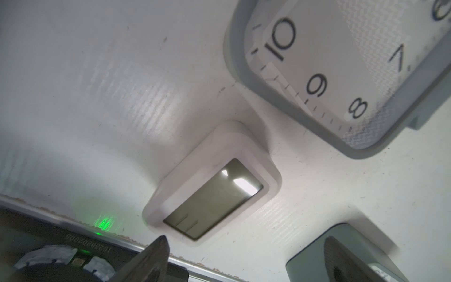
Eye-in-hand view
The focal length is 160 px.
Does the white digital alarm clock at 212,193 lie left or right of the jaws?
I'm going with left.
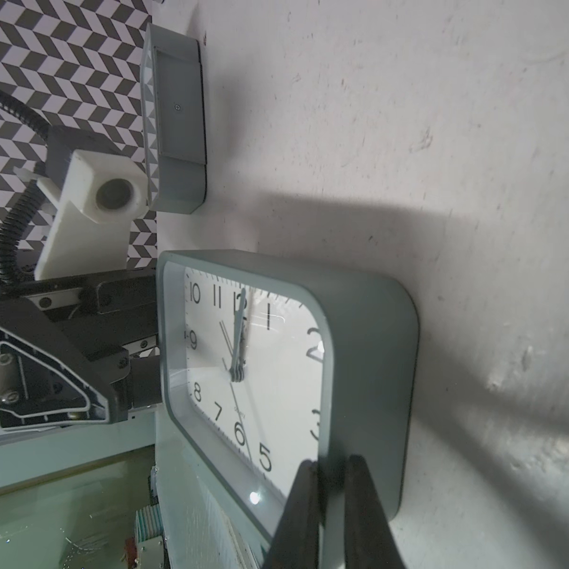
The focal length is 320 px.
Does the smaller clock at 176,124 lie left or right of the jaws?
I'm going with left.
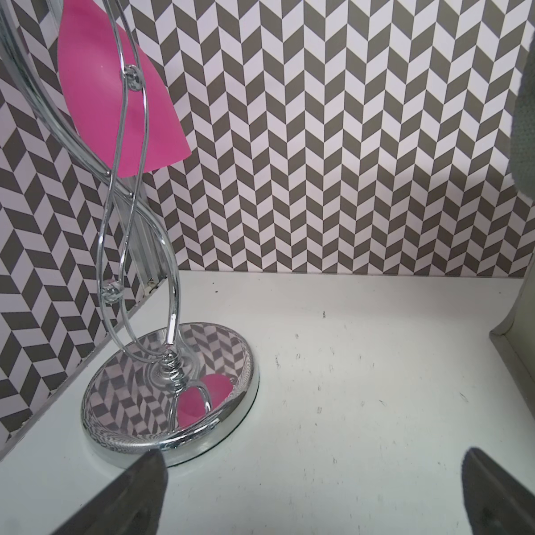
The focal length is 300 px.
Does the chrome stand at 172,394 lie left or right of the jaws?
I'm going with left.
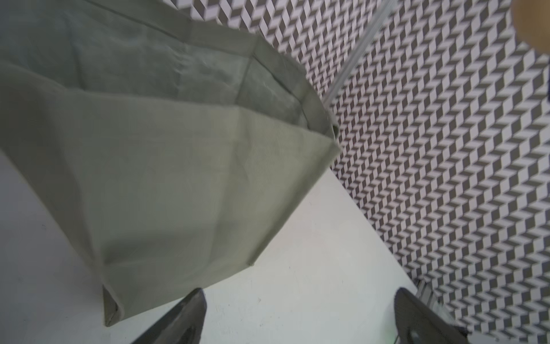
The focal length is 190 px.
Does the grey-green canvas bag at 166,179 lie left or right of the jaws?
I'm going with left.
